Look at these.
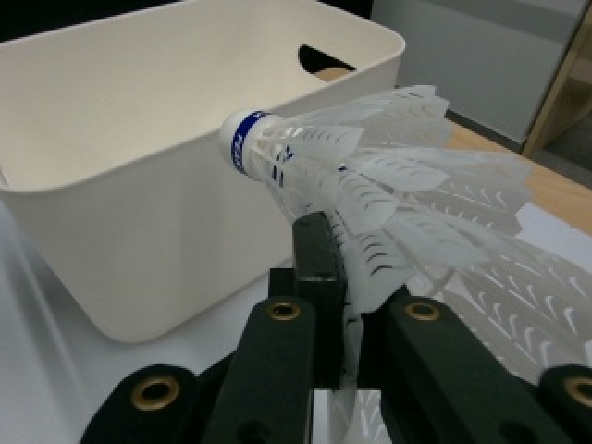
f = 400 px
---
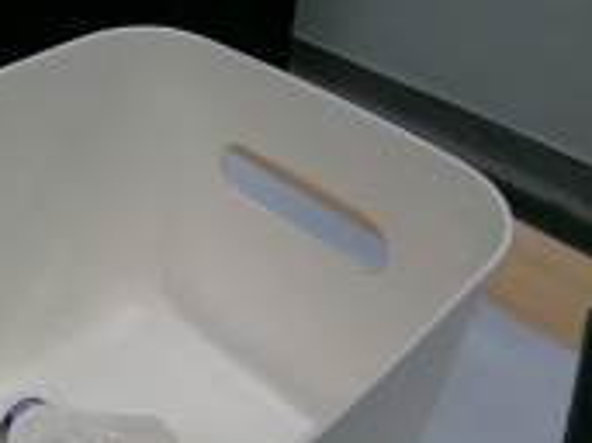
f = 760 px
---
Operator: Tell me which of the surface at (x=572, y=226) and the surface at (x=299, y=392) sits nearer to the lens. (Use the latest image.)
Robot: surface at (x=299, y=392)
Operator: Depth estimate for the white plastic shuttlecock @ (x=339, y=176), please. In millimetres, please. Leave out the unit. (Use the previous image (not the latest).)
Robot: 101
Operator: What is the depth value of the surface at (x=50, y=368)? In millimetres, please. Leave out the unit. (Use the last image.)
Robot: 338
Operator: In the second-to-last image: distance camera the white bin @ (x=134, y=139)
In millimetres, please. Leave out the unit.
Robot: 356
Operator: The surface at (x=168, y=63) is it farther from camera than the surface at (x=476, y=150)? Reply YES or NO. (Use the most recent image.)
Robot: NO.
